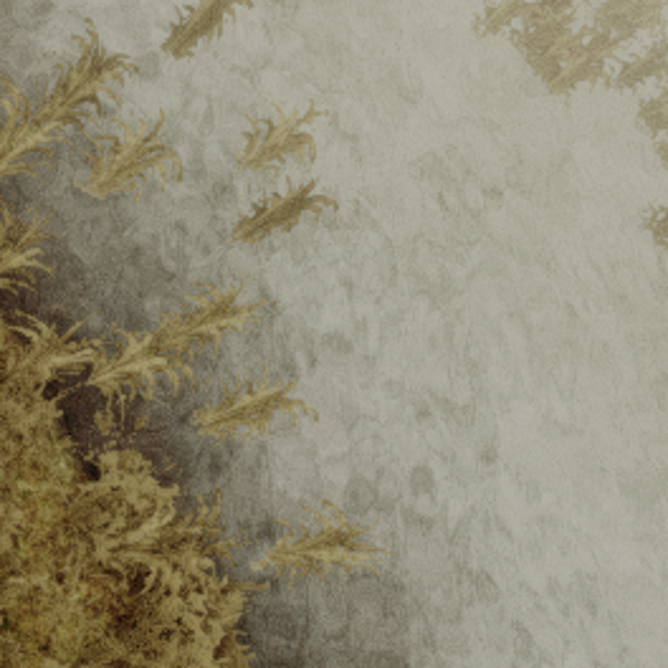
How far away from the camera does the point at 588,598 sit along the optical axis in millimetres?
6434

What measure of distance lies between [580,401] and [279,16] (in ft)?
12.7

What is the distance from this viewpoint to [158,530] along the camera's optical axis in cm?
373

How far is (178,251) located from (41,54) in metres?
1.45

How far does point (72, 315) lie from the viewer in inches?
161

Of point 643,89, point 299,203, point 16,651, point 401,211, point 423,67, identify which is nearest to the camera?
point 16,651

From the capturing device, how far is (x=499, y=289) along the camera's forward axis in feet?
22.7

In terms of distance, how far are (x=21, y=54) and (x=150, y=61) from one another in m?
0.95

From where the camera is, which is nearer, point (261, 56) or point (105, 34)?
point (105, 34)

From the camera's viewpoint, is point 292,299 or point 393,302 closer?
point 292,299

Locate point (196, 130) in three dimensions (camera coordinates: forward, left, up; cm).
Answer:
(513, 90, 134)

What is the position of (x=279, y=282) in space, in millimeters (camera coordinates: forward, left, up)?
(5260, 364, 348)

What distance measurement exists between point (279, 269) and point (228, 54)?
1643 mm

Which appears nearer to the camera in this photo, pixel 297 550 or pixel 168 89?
pixel 297 550

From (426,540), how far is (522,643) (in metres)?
0.95

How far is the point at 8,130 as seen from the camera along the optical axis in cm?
359

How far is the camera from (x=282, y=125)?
4934 millimetres

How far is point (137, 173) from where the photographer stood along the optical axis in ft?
13.6

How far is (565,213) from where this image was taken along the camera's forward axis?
7988 millimetres

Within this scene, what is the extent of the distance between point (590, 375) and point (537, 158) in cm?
206

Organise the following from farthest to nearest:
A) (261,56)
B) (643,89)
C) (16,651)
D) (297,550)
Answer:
(643,89) > (261,56) > (297,550) > (16,651)

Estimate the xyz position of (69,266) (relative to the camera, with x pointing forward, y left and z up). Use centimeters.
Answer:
(416, 141, 35)

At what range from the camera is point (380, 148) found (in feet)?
21.2
